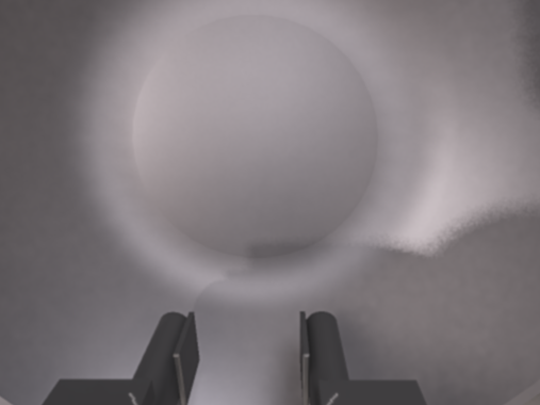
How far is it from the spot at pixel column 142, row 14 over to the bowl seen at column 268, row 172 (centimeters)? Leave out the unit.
4.7

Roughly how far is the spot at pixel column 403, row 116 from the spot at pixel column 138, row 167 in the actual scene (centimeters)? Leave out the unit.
6.9

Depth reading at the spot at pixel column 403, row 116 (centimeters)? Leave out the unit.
9.2

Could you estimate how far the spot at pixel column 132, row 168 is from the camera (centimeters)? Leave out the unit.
9.8

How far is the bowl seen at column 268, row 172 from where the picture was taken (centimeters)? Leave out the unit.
9.8

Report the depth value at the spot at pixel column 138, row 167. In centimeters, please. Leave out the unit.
9.8

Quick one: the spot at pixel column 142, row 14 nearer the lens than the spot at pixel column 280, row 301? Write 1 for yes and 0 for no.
1

